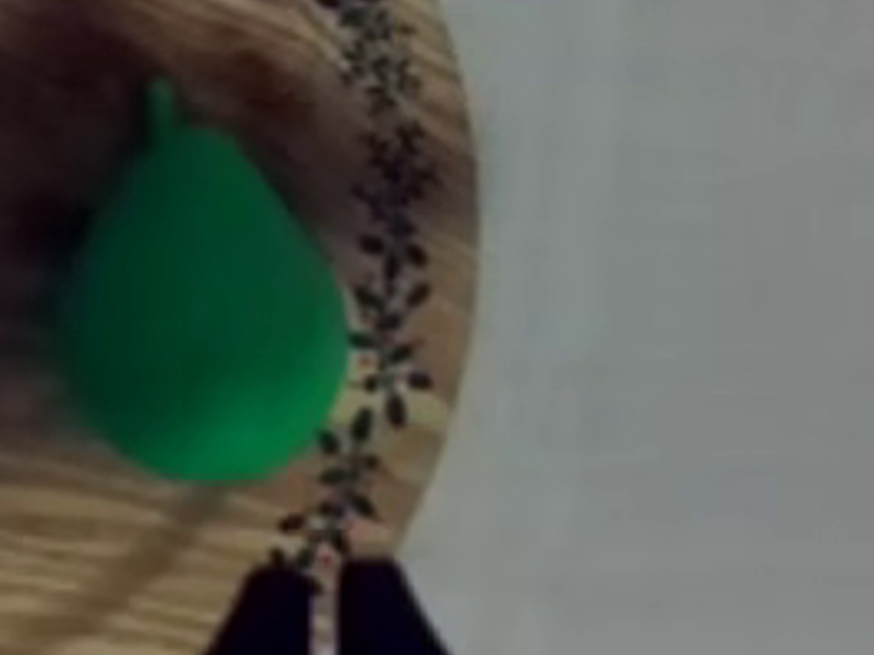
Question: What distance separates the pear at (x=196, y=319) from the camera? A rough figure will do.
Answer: That's 26 cm.

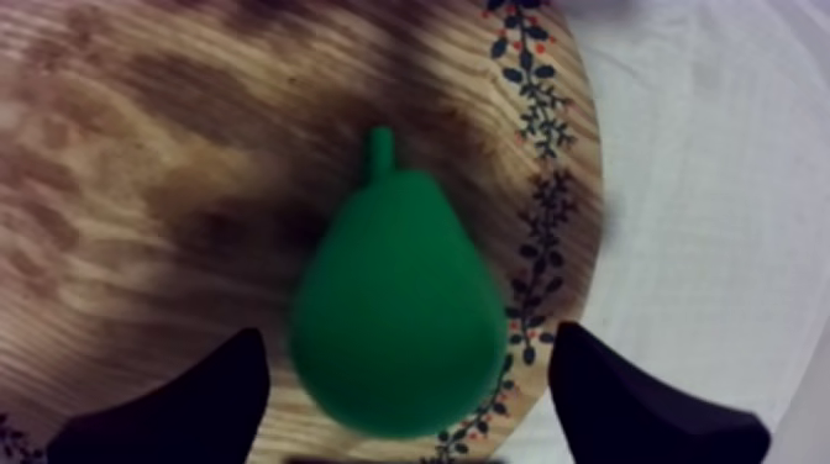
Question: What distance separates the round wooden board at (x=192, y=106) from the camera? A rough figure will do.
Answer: That's 14 cm.

